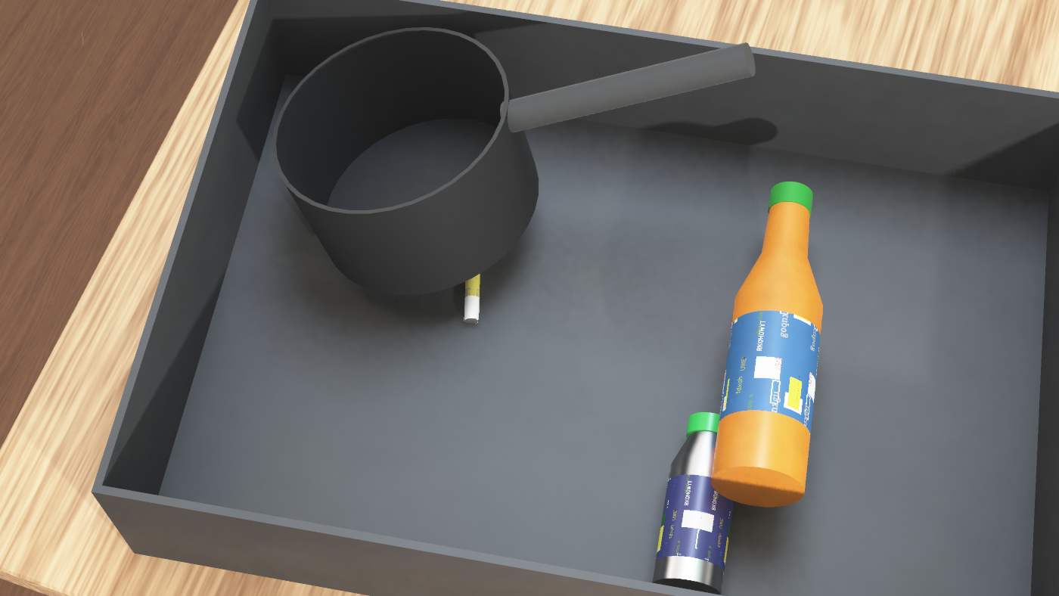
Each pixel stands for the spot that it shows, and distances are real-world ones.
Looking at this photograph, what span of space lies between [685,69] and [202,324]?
0.39 metres

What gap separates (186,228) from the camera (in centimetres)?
107.4

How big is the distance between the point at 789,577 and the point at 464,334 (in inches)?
11.19

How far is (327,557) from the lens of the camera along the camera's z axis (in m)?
1.02

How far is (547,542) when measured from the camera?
1093 mm

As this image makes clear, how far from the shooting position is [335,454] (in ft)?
3.68

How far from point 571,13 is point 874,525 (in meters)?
0.47

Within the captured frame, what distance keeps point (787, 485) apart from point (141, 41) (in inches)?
60.66

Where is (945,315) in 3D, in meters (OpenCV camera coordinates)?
(0.300, 0.012, 1.170)

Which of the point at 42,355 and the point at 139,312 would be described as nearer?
the point at 139,312

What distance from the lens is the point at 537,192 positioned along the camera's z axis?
1.16 meters

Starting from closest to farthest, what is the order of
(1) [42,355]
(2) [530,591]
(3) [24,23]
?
(2) [530,591] < (1) [42,355] < (3) [24,23]

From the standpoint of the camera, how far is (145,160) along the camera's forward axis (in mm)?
2218

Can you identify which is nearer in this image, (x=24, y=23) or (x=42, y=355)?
(x=42, y=355)

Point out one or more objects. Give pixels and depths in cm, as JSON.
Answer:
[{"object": "battery", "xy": [472, 300], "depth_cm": 116.4}]

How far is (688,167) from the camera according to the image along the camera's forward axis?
1227mm

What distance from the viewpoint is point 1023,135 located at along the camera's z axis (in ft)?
3.81

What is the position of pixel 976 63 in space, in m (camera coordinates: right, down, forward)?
(0.351, -0.184, 1.273)
